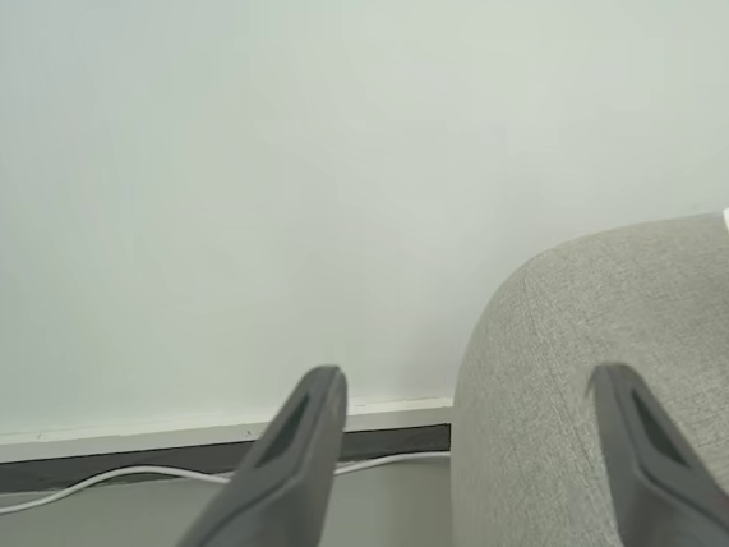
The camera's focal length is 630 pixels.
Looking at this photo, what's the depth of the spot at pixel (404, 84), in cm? ~43 centimetres
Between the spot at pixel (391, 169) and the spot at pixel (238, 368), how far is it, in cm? ~22 centimetres
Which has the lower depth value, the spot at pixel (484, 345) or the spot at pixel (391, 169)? the spot at pixel (484, 345)
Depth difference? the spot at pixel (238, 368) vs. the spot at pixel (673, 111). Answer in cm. ~12 centimetres
